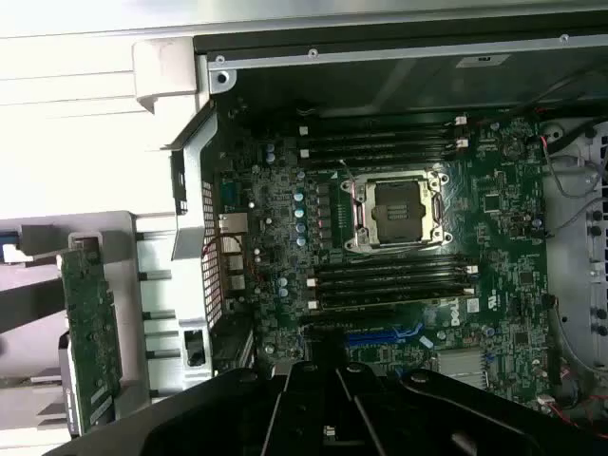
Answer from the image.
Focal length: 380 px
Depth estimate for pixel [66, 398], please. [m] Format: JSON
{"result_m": 0.290}
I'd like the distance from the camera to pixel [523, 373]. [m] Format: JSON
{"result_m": 0.357}
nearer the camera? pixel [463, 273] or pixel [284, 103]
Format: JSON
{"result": "pixel [284, 103]"}
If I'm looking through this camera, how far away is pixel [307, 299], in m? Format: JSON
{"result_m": 0.349}
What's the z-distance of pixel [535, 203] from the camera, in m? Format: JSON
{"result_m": 0.351}
